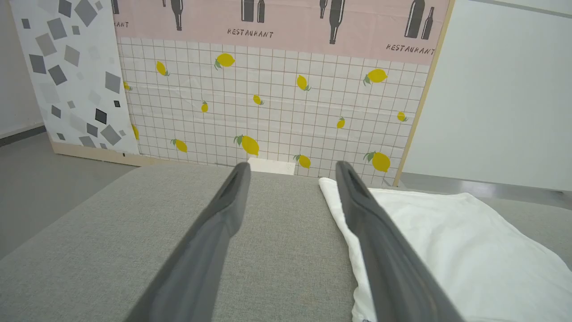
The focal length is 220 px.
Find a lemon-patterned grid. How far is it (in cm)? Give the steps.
Position in the image: (291, 123)
Edge pixels: (127, 96), (410, 127)
Size in the image = sqrt((410 - 127)^2 + (127 - 96)^2) = 285 px
True size: about 125.2 cm
Distance from the camera = focal length * true size / size in the image = 220 * 125.2 / 285 = 96.6 cm
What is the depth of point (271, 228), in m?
0.340
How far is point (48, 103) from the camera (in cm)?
104.3
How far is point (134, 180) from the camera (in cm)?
45.3
